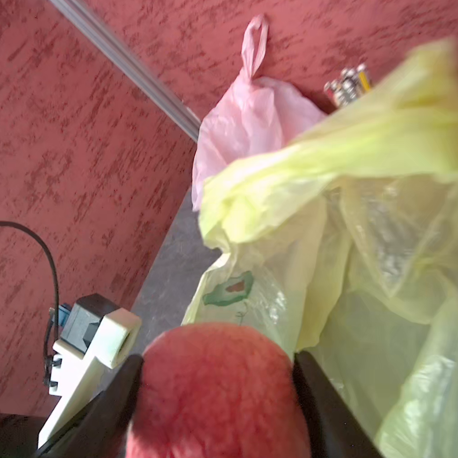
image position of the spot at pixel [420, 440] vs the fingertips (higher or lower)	Lower.
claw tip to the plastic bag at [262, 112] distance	44.0cm.
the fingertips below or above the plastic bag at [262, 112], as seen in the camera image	Below.
